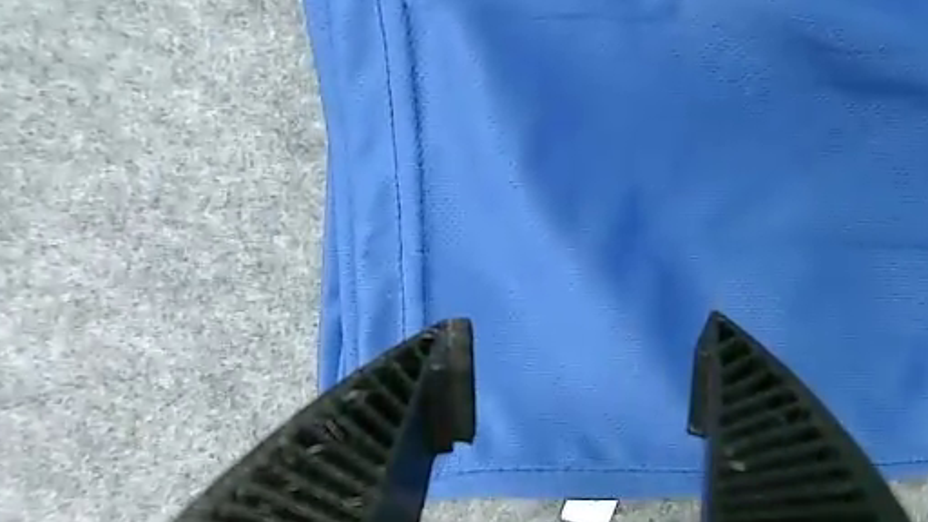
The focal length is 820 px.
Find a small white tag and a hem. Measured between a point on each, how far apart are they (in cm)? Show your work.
Small white tag: pixel (589, 515), depth ≈ 22.5 cm
Hem: pixel (381, 109), depth ≈ 20.5 cm
Offset across the image ≈ 12.1 cm
Depth offset = 22.5 − 20.5 = 2.0 cm
Distance = √(offset across the image² + depth offset²) = √(12.1² + 2.0²) = 12.3 cm
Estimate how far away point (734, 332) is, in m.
0.120
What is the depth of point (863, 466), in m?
0.091
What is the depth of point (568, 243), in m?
0.214
